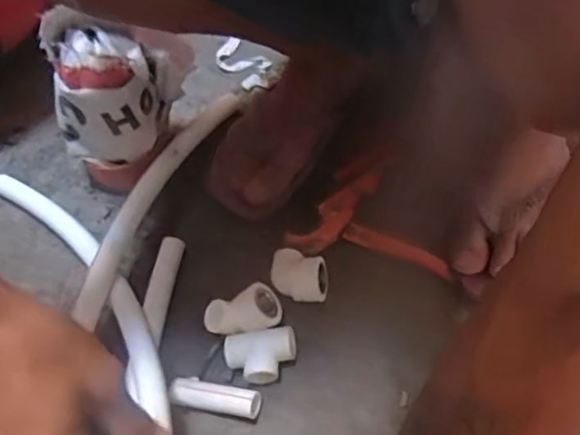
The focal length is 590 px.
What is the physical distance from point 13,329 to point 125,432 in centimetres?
7.7

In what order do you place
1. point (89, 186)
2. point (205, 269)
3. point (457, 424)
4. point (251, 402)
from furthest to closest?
point (89, 186)
point (205, 269)
point (251, 402)
point (457, 424)

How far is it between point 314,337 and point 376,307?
0.06 metres

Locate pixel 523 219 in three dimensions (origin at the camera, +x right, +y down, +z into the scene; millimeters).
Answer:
(203, 1, 491)

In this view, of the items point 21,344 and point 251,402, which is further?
point 251,402

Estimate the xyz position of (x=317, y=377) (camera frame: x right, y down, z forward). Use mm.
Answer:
(24, 133, 486)

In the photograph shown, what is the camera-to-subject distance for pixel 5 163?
702 mm

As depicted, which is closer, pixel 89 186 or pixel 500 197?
pixel 500 197

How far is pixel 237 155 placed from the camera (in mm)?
621

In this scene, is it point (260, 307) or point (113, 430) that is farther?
point (260, 307)

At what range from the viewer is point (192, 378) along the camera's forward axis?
0.50 metres

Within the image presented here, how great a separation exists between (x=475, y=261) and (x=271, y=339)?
18.7cm

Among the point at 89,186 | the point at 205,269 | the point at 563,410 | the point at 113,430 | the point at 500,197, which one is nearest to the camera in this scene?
the point at 563,410

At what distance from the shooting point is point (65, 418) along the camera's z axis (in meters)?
0.28

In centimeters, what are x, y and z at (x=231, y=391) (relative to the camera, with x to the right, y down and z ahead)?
(-4.5, 13.7, 47.0)

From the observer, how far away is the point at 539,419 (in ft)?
0.77

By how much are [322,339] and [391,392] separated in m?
0.07

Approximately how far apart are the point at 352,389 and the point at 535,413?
25.5cm

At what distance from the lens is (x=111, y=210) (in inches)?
27.00

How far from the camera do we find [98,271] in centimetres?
52.7

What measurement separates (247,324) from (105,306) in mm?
118

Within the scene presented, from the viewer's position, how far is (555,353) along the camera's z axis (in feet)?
0.76

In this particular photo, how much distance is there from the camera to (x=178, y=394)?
0.49m
